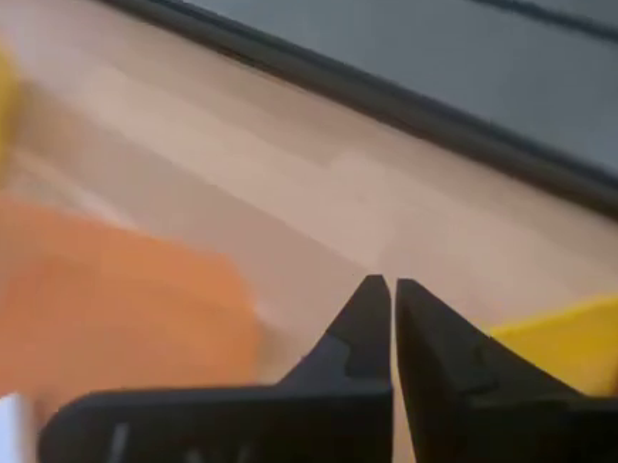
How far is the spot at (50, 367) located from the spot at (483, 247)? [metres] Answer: Best guess: 0.26 metres.
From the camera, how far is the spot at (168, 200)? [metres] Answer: 0.32 metres.
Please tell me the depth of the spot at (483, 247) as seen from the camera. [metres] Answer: 0.27 metres or so.
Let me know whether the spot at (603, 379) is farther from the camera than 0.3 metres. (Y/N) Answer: N
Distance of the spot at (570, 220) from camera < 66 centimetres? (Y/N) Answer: Y
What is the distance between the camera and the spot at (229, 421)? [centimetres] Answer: That's 4 centimetres.
